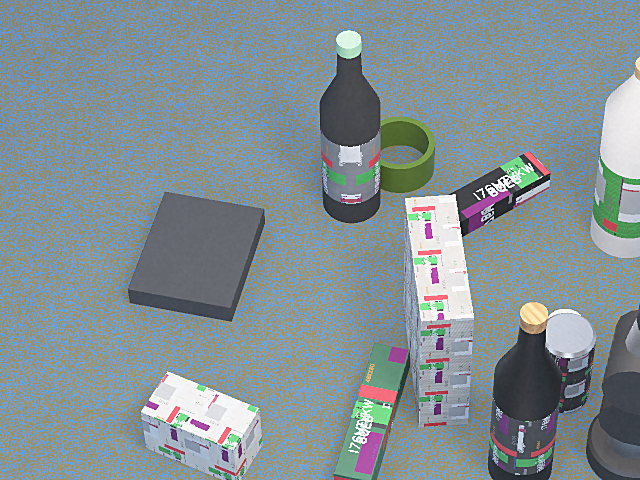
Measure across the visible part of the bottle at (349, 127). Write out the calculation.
True size ~ 7.5 cm
Endpoints: (320, 127), (380, 127)
Size in pixels = 380 - 320 = 60 px
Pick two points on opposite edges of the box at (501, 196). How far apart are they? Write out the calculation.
True size ~ 5.5 cm
Endpoints: (489, 173), (509, 210)
Size in pixels = sqrt((509 - 489)**2 + (210 - 173)**2) = 42 px
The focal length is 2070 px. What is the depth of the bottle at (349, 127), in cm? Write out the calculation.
Depth = focal length * true size / size in pixels = 2070 * 7.5 / 60 = 258.8 cm
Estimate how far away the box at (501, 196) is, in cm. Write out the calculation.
Depth = focal length * true size / size in pixels = 2070 * 5.5 / 42 = 271.1 cm
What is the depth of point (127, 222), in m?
2.704
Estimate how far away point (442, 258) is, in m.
2.378
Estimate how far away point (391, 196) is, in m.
2.721
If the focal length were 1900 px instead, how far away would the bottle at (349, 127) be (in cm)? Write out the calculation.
Depth = focal length * true size / size in pixels = 1900 * 7.5 / 60 = 237.5 cm
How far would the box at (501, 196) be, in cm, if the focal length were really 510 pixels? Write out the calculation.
Depth = focal length * true size / size in pixels = 510 * 5.5 / 42 = 66.8 cm
